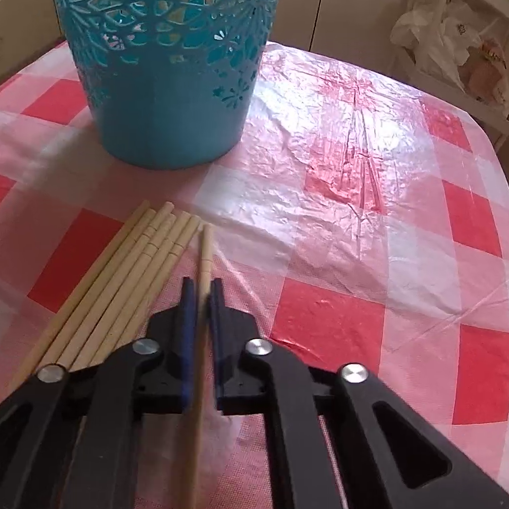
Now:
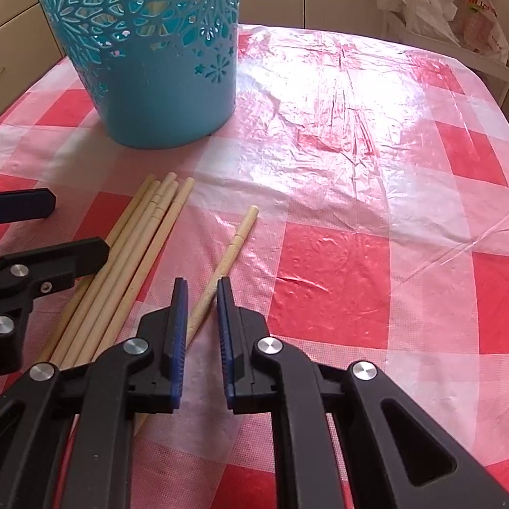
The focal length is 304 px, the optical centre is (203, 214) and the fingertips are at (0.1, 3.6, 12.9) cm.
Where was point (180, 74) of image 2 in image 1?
[195, 94]
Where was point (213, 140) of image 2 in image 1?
[215, 169]
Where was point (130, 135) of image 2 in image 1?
[125, 148]
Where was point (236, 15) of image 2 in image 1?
[267, 36]
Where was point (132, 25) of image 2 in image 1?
[154, 30]
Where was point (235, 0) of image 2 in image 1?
[270, 20]
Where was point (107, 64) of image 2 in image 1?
[114, 69]
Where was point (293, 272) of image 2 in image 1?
[286, 333]
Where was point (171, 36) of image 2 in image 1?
[196, 50]
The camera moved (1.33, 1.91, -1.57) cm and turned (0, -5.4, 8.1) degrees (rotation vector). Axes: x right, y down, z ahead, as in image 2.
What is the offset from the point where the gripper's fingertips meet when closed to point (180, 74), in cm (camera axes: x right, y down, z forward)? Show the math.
Match in image 1: (195, 94)
Lens distortion: large, but it mostly cancels out here
Without the rotation = (195, 94) rotated by (0, 5.4, -8.1) degrees = (207, 94)
Disparity in x = 207 - 180 = 27 px
Pixels from centre = 207 - 203 = 4 px
Depth = (focal length * move right - pixels from centre * move ahead) / disparity = (304 * 1.33 - 4 * (-1.57)) / 27 = (404.32 - (-6.28)) / 27 = 410.6 / 27 = 15.2 cm
Right of the camera ≈ -1.3 cm
Down from the camera ≈ -7.6 cm
From the fingertips = (right, down, depth) - fingertips = (-1.3, -7.6, 15.2) - (0.1, 3.6, 12.9) = (-1.4, -11.2, 2.3) cm
Between the fingers? no
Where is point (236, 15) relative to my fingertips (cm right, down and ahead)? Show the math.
Match in image 1: (267, 36)
Lens distortion: large, but it mostly cancels out here
Without the rotation = (267, 36) rotated by (0, 5.4, -8.1) degrees = (271, 23)
Disparity in x = 271 - 236 = 35 px
Pixels from centre = 271 - 203 = 68 px
Depth = (focal length * move right - pixels from centre * move ahead) / disparity = (304 * 1.33 - 68 * (-1.57)) / 35 = (404.32 - (-106.76)) / 35 = 511.08 / 35 = 14.6 cm
Right of the camera ≈ 1.9 cm
Down from the camera ≈ -11.4 cm
From the fingertips = (right, down, depth) - fingertips = (1.9, -11.4, 14.6) - (0.1, 3.6, 12.9) = (1.8, -15.0, 1.7) cm
Between the fingers? no
